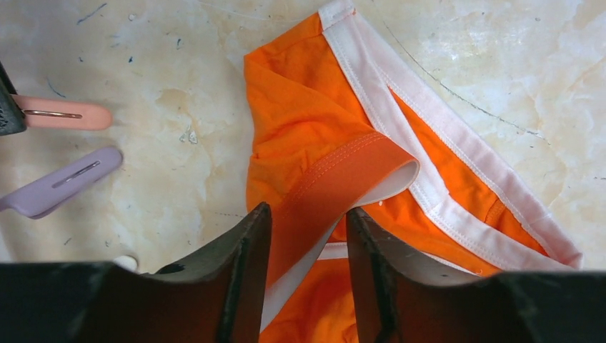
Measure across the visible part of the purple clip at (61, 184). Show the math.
Real size ≈ 1.7 cm
Endpoints: (55, 171), (69, 199)
Size in pixels = √((69 - 55)² + (199 - 171)²) = 31 px
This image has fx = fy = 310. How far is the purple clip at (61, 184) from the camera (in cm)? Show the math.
Depth = focal length × real size / size in pixels = 310 × 1.7 / 31 = 17.0 cm
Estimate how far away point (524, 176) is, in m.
0.169
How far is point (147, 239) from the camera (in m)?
0.205
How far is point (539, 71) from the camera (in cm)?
16.3
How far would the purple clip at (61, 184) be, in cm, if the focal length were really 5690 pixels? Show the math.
Depth = focal length × real size / size in pixels = 5690 × 1.7 / 31 = 312.0 cm
